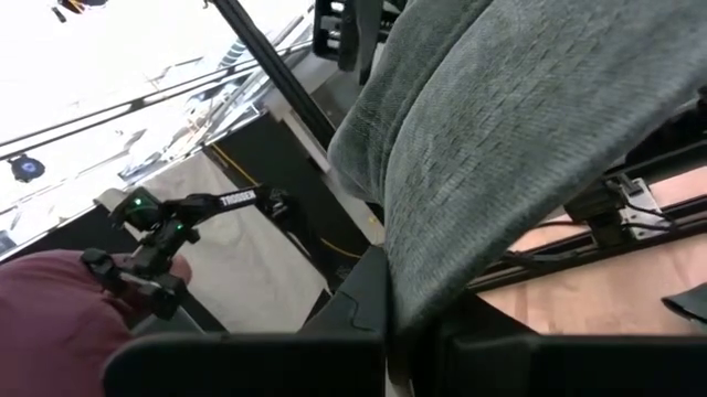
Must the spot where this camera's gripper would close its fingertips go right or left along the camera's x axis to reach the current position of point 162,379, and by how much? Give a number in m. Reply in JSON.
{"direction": "left", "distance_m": 0.030}

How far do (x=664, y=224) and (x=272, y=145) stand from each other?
288.0 cm

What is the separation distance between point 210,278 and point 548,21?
2376mm

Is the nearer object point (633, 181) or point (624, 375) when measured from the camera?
point (624, 375)

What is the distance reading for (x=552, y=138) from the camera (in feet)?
0.23

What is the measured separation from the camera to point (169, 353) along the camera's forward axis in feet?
0.11

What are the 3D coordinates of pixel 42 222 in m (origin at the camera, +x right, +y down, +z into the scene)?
(-3.276, 0.225, 3.714)

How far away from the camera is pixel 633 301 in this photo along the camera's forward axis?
56.6cm

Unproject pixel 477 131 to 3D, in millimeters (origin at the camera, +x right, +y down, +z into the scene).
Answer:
(29, -17, 86)

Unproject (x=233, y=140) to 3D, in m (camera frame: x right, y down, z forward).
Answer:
(-0.973, -0.483, 2.864)

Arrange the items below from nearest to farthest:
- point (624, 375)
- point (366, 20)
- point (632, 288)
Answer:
point (624, 375) < point (366, 20) < point (632, 288)

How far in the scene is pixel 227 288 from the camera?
2.25 meters

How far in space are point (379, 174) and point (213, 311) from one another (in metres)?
2.26

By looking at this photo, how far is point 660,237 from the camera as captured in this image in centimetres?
61.7

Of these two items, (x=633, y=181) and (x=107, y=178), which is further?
(x=107, y=178)

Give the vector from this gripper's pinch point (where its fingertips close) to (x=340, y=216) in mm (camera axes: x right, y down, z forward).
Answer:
(-145, 133, 3296)

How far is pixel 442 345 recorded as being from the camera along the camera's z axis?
0.203ft

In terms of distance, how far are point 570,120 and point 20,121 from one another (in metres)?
4.47

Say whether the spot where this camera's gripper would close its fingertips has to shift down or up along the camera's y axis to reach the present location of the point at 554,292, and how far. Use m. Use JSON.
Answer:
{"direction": "down", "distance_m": 0.158}

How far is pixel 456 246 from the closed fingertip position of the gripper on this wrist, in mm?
35

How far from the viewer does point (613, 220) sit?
2.113 ft

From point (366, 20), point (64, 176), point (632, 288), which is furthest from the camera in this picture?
point (64, 176)

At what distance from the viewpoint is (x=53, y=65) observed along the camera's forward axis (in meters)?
2.95

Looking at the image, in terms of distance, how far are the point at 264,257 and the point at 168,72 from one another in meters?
2.86

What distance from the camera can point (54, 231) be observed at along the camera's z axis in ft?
5.78

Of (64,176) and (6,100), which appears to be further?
(64,176)

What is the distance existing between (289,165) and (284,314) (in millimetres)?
1327
